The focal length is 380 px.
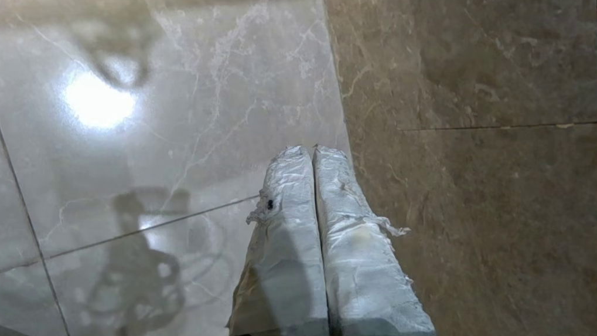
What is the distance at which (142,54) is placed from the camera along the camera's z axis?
22.54 inches

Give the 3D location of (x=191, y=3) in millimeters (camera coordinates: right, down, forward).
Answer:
(-170, -261, 603)

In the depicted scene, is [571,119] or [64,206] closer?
[571,119]

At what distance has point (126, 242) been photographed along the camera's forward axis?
0.575 metres

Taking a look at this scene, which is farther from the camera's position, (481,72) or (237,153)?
(237,153)

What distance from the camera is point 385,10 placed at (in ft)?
1.897

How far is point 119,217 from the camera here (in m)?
0.569

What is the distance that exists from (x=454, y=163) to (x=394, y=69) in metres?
0.170

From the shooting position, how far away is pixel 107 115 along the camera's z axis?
55.5cm

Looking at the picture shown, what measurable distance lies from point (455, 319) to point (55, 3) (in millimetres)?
776

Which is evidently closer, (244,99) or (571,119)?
(571,119)

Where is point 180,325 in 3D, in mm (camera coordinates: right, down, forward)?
(-200, 266, 620)

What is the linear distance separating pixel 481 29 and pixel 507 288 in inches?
13.17

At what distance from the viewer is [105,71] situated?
0.551 m

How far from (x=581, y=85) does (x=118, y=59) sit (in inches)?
22.50

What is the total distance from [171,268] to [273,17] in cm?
46.0

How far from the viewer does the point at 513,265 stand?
1.627 ft

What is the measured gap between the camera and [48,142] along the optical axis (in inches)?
20.55

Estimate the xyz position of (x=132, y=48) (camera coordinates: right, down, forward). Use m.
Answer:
(-0.251, -0.180, 0.566)

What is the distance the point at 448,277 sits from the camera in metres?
0.613

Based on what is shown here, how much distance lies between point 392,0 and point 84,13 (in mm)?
444
